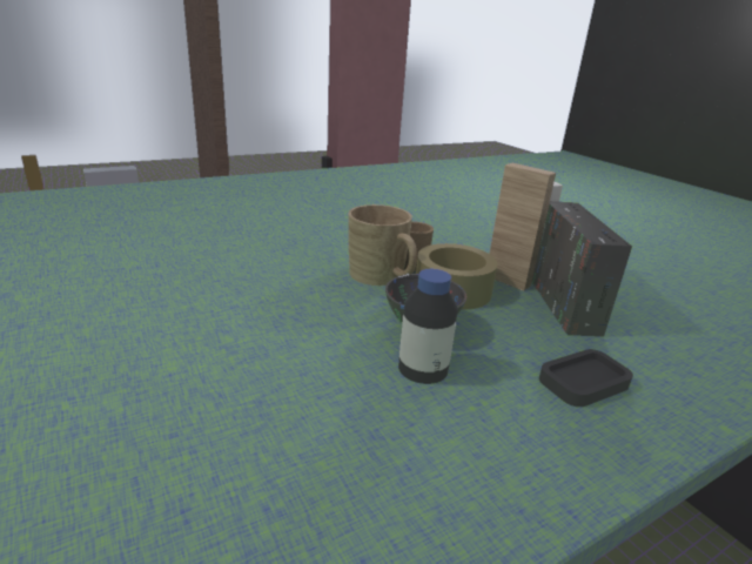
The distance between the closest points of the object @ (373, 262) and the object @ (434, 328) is 13 centimetres.
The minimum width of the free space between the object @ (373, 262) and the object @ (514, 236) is 12 centimetres.
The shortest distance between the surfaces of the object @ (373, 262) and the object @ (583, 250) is 18 centimetres.
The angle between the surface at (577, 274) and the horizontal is 89 deg.
